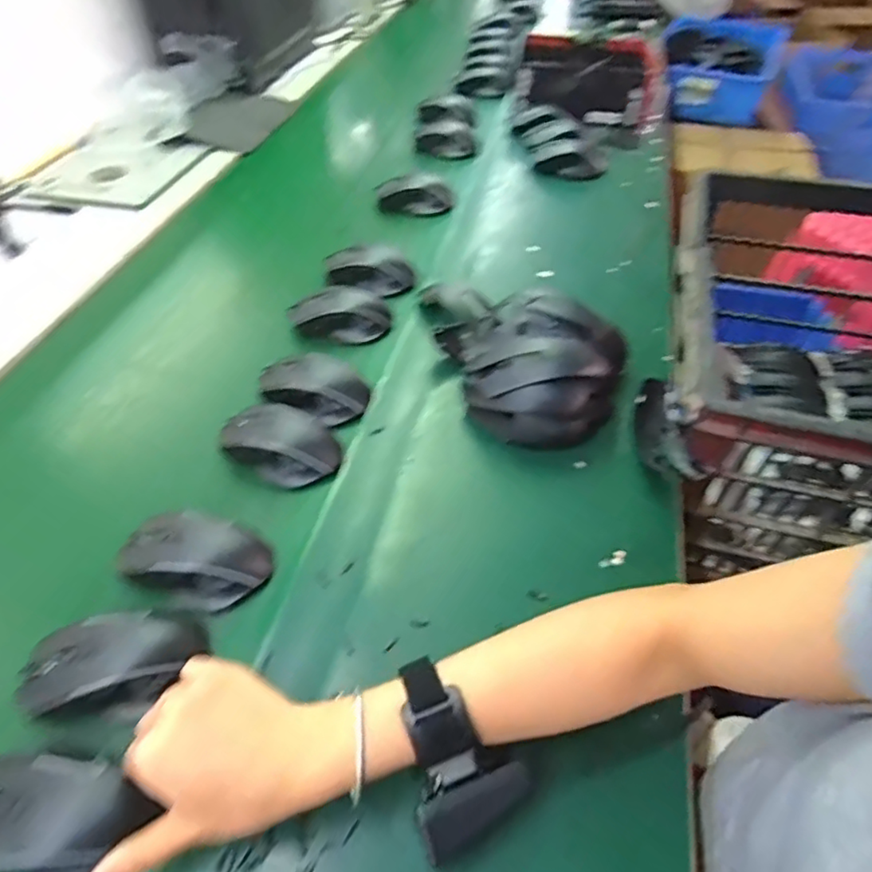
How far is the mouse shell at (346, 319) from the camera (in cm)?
67.8
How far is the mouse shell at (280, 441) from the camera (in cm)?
54.6
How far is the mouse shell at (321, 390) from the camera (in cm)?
59.5
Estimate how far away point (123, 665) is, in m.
0.390
